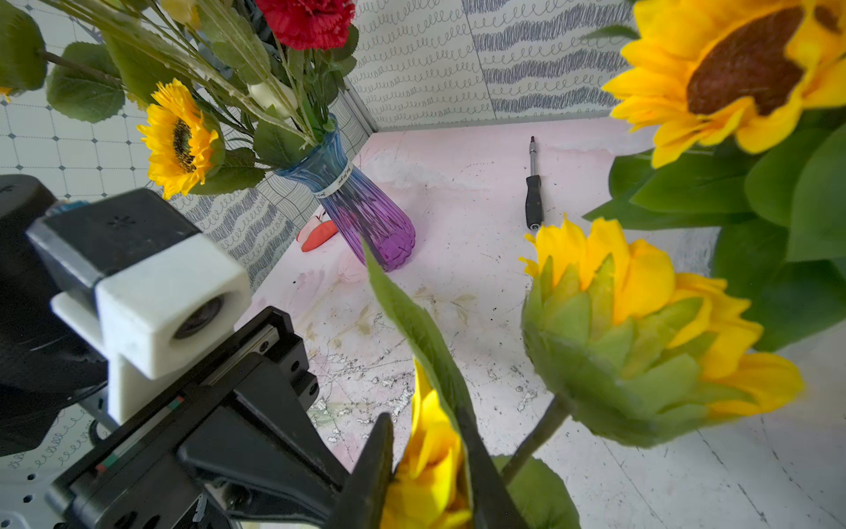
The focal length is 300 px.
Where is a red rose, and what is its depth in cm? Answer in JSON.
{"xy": [309, 24], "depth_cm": 21.5}
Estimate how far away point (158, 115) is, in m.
0.263
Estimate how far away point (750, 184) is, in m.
0.096
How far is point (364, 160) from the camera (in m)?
0.750
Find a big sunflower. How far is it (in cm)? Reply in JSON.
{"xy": [736, 63], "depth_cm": 9.9}
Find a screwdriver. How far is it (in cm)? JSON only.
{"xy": [533, 195], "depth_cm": 41.2}
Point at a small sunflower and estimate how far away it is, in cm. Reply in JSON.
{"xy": [195, 155], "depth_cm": 24.6}
